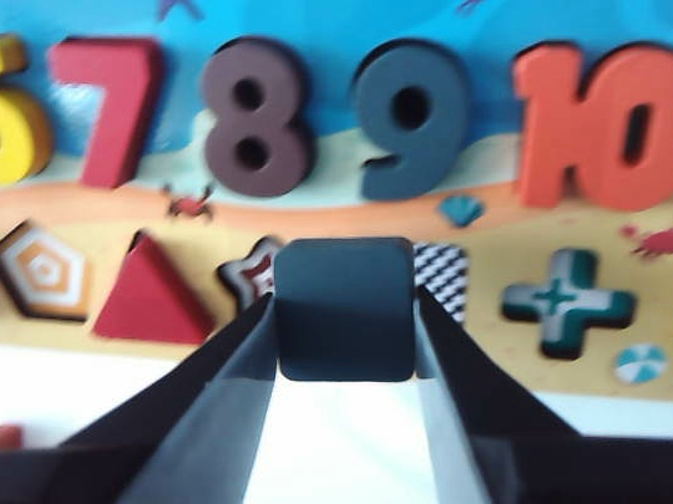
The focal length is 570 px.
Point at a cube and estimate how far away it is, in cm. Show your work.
Location: (345, 308)
Edges: (344, 239), (344, 381)
Size in the image = 381 - 239 = 142 px
Real size ≈ 3.2 cm
Depth = focal length * real size / size in the image = 570 * 3.2 / 142 = 12.8 cm
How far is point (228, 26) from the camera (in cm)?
13.9
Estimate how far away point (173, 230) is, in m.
0.170
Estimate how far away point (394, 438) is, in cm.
17.4
